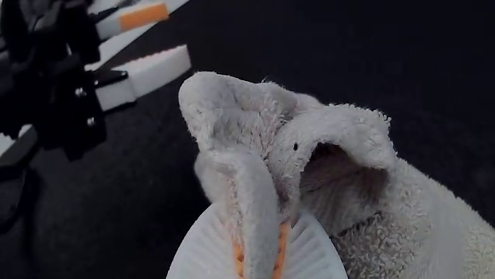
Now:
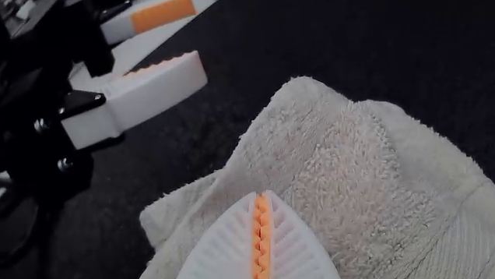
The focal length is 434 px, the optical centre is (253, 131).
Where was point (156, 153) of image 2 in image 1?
[127, 137]
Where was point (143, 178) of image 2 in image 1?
[117, 156]
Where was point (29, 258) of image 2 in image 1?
[13, 228]
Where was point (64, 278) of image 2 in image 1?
[52, 240]
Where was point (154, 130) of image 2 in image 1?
[123, 119]
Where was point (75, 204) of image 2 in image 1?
[56, 180]
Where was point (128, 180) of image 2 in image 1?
[103, 158]
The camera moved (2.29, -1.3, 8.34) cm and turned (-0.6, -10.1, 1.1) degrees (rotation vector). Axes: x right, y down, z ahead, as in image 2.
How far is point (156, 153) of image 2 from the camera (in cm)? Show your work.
In image 1: (127, 137)
Lens distortion: too large to triangulate
Depth ≈ 29.7 cm
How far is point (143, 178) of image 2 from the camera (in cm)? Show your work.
In image 1: (117, 156)
Lens distortion: too large to triangulate
Depth ≈ 28.6 cm
